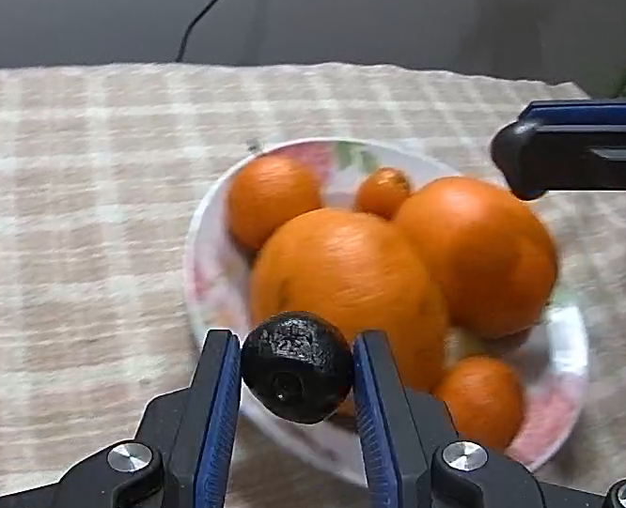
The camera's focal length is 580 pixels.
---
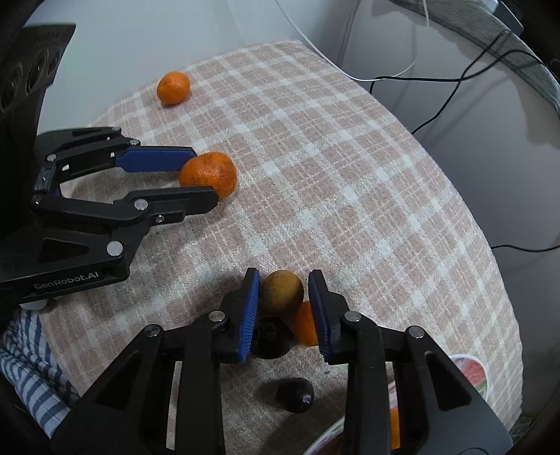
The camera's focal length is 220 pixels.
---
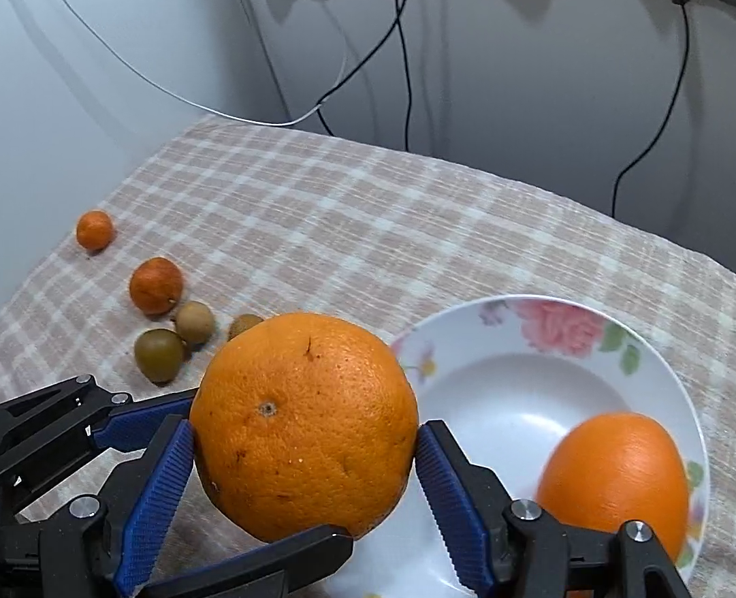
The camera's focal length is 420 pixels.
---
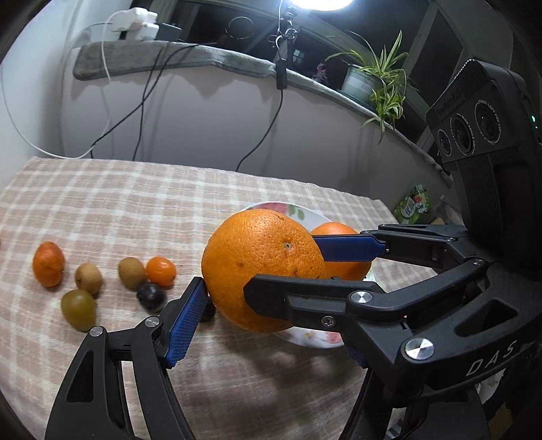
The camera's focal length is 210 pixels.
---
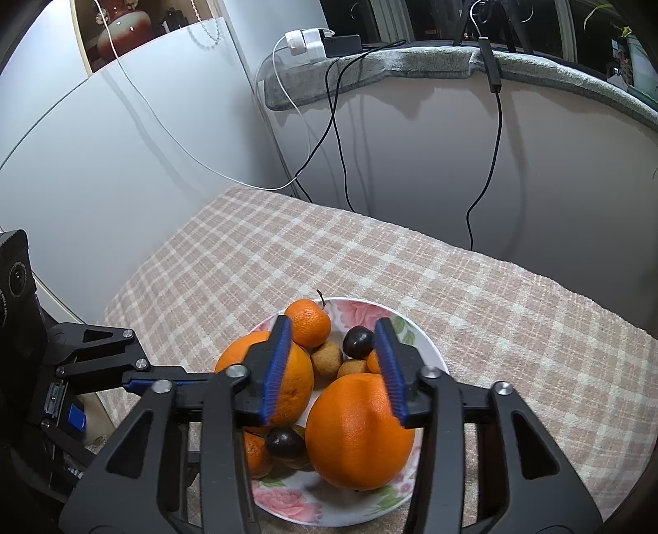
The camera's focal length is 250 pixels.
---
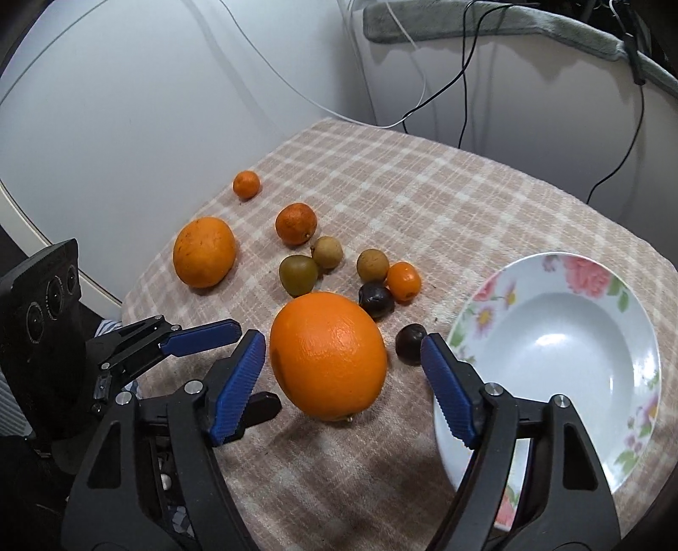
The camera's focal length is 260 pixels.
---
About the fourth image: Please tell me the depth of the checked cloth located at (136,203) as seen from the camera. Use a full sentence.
The scene depth at the checked cloth located at (136,203) is 21.6 cm.
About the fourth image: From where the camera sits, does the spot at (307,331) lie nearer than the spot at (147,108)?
Yes
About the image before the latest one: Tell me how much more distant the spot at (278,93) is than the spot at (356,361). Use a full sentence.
Along the optical axis, the spot at (278,93) lies beyond the spot at (356,361) by 25.7 cm.
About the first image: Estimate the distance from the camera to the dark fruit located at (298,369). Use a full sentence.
The z-distance from the camera to the dark fruit located at (298,369) is 12.3 cm.
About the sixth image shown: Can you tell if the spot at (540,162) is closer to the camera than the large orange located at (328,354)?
No
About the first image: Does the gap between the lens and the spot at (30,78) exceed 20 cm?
Yes
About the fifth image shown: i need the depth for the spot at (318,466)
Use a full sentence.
The camera sees the spot at (318,466) at a depth of 10.5 cm.
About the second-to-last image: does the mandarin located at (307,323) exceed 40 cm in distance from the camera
No
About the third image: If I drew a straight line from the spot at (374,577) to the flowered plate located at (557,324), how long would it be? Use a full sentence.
The distance of the spot at (374,577) from the flowered plate located at (557,324) is about 14.1 cm.
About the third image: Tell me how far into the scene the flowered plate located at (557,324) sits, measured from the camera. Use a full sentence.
The flowered plate located at (557,324) has a depth from the camera of 19.2 cm.
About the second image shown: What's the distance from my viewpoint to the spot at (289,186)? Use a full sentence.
The z-distance from the camera to the spot at (289,186) is 15.8 cm.
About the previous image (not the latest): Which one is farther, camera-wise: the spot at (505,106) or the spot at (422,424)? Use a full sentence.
Between the spot at (422,424) and the spot at (505,106), the one that lies farther from the camera is the spot at (505,106).
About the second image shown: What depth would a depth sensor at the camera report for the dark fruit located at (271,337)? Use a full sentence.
The camera sees the dark fruit located at (271,337) at a depth of 10.6 cm.
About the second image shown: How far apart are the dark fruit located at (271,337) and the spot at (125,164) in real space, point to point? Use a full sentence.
The segment joining the dark fruit located at (271,337) and the spot at (125,164) has a length of 14.0 cm.
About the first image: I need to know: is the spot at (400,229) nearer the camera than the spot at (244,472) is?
No
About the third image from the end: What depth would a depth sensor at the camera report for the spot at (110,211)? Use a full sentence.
The z-distance from the camera to the spot at (110,211) is 19.3 cm.
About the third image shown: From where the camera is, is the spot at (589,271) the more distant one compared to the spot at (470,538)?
Yes
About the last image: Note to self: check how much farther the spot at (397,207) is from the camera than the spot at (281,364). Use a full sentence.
The additional distance from the camera to the spot at (397,207), beyond the spot at (281,364), is 11.9 cm.
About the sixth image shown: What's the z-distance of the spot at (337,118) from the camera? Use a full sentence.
From where the picture was taken, the spot at (337,118) is about 46.7 cm away.
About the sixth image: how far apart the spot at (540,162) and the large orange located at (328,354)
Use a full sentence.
The distance separating the spot at (540,162) and the large orange located at (328,354) is roughly 44.1 cm.
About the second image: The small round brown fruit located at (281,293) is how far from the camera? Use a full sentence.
The camera sees the small round brown fruit located at (281,293) at a depth of 11.1 cm.
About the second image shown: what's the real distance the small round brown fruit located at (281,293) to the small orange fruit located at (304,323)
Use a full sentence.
The segment joining the small round brown fruit located at (281,293) and the small orange fruit located at (304,323) has a length of 2.2 cm.
